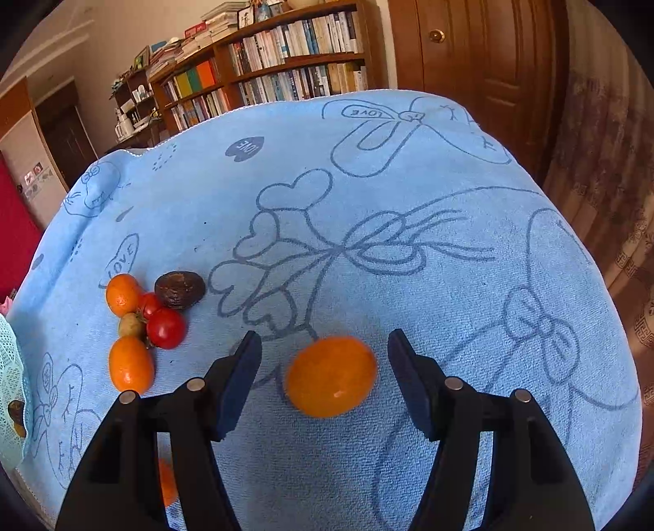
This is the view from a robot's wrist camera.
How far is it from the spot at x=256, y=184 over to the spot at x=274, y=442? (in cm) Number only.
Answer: 23.8
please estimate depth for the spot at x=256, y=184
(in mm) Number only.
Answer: 253
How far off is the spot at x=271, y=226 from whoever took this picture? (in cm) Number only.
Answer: 20.7
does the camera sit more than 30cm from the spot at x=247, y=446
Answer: no
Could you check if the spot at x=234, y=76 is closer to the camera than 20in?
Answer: no
